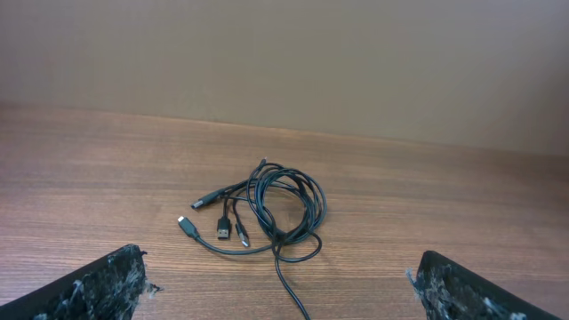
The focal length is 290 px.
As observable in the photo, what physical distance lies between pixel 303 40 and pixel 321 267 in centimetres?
41.4

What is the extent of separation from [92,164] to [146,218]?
0.151 meters

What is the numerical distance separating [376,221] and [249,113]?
0.347 meters

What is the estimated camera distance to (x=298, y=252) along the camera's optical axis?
32.8cm

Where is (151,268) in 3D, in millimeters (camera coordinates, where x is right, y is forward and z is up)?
(-131, 282, -106)

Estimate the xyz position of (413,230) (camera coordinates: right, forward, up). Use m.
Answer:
(0.176, 0.393, -0.096)

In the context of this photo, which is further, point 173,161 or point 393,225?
point 173,161

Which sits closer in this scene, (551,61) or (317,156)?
(317,156)

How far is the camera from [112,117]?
552 millimetres

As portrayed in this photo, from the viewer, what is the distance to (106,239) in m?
0.302

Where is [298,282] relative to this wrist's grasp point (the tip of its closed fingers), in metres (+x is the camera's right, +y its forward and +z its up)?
(0.014, 0.198, -0.090)

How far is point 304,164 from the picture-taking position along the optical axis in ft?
1.661

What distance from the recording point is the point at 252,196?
1.324 ft

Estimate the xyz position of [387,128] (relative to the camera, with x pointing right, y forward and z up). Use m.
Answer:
(0.235, 0.663, 0.075)

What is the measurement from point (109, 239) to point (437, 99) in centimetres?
65.9

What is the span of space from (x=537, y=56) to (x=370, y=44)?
37.1cm

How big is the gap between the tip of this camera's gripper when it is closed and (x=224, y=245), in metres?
0.243

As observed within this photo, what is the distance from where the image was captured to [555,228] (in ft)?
1.492

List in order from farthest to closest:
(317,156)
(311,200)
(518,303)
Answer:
(317,156)
(311,200)
(518,303)

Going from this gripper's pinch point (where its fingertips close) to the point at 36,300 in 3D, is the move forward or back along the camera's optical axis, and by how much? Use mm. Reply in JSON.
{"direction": "back", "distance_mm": 37}

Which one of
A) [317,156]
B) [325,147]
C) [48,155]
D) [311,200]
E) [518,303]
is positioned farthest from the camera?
[325,147]

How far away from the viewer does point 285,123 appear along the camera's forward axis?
0.632 meters

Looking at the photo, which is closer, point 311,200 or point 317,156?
point 311,200

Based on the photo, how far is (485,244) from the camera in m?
0.391

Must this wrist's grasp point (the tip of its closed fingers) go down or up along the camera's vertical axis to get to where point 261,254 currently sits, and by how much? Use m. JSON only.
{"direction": "down", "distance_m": 0.070}

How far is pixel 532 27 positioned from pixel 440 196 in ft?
1.342

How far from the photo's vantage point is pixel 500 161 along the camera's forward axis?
661 mm
